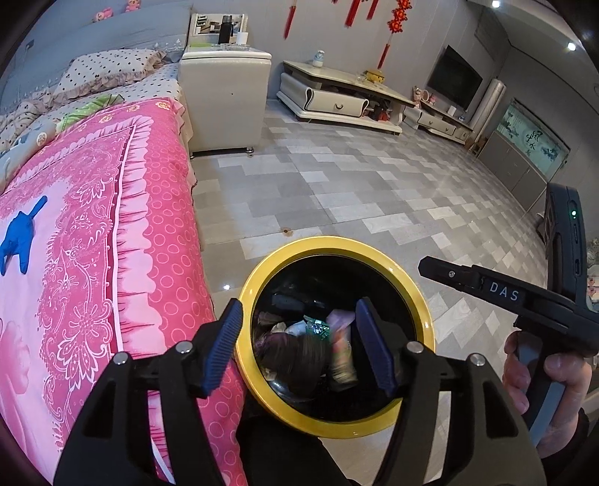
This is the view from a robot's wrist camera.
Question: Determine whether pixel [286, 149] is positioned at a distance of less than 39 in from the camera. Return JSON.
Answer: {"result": false}

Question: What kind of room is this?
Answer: A bedroom

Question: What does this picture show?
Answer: A gripper's two jaws are positioned over a yellow-rimmed black bin with some items in it, beside a bed with a pink cover in a room with a grey patterned floor.

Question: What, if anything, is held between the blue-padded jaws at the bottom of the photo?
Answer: Nothing, the jaws are open

